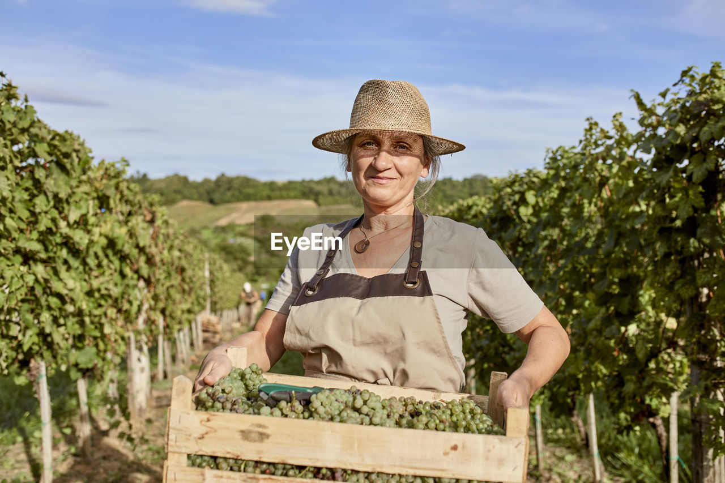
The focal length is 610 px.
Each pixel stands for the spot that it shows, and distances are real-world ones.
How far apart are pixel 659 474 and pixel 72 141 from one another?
6060 mm

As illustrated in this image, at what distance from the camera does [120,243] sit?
5.93m

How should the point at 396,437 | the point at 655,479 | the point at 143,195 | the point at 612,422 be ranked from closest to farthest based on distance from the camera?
1. the point at 396,437
2. the point at 655,479
3. the point at 612,422
4. the point at 143,195

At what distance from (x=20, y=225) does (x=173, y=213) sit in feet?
234

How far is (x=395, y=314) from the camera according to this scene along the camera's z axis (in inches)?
77.7

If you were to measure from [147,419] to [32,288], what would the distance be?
12.8ft

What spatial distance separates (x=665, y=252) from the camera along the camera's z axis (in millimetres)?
3459

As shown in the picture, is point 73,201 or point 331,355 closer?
point 331,355

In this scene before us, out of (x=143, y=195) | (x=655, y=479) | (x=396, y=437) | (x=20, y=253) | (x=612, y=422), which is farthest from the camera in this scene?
(x=143, y=195)

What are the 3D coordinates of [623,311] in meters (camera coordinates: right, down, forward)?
(1.68, 0.45, 3.90)

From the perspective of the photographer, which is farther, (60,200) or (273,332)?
(60,200)

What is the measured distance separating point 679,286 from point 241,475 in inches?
107

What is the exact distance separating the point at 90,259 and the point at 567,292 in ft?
13.8

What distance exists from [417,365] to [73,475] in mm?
5289

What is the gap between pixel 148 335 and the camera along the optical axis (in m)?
7.93

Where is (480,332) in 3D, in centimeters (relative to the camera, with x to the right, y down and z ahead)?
(142, 109, 730)

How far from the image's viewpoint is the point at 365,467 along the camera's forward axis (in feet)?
4.84

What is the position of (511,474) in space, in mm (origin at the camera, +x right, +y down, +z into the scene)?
(354, 554, 1439)

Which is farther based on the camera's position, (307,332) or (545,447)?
(545,447)

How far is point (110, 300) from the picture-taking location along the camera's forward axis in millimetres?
6062

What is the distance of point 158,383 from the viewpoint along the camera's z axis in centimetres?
1105

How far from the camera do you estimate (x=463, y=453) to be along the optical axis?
4.77 feet

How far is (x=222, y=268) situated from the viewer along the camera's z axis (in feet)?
82.2
